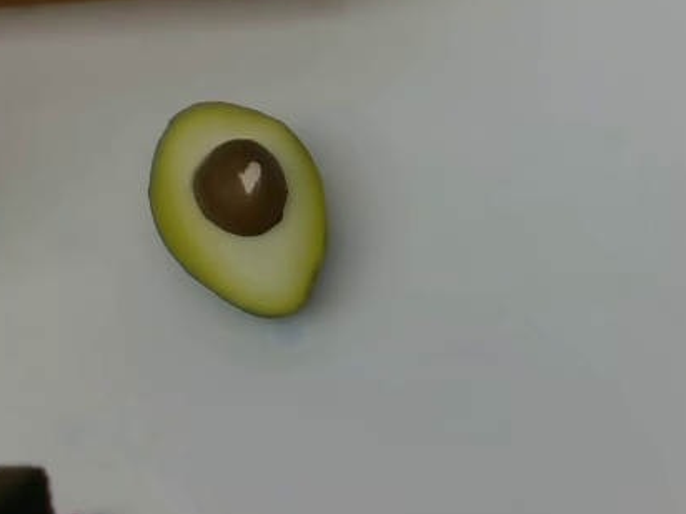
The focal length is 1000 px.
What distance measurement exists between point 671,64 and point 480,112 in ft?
0.285

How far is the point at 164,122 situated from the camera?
45.2 centimetres

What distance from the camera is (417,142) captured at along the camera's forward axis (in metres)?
0.431

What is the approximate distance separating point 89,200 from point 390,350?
148mm

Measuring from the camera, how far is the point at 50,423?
0.394 m

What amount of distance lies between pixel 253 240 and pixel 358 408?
75 millimetres

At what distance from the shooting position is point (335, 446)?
37.6 cm

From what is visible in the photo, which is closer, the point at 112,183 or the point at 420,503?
the point at 420,503

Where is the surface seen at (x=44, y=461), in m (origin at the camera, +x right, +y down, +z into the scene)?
(-0.112, 0.077, 0.387)

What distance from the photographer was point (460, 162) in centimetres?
42.5

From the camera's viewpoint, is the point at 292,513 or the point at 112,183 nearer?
the point at 292,513

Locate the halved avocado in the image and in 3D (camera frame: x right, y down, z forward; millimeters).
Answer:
[238, 205], at (-39, -19, 376)

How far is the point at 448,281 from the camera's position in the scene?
1.312 ft

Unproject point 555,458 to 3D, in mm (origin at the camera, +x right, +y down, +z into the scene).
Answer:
(78, 74, 364)

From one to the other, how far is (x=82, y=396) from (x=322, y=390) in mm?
93

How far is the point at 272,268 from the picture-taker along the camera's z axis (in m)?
0.379

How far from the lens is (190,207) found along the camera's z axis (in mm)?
382
